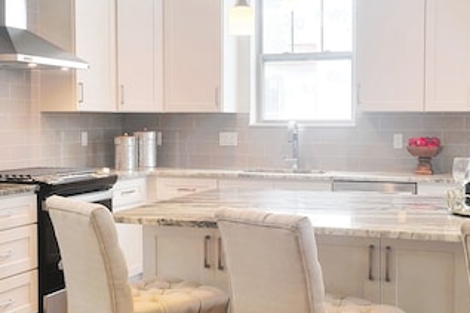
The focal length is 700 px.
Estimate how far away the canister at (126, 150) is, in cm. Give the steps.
Edge pixels: (126, 134), (126, 171)
Actual span: about 30.9 cm
Apparent span = 171 - 134 = 37 px
Depth = focal length * actual span / apparent span = 700 * 30.9 / 37 = 584.6 cm
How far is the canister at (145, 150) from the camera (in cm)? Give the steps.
Edge pixels: (145, 130), (147, 169)
Actual span: about 33.3 cm
Apparent span = sqrt((147 - 145)^2 + (169 - 130)^2) = 39 px
Depth = focal length * actual span / apparent span = 700 * 33.3 / 39 = 597.7 cm
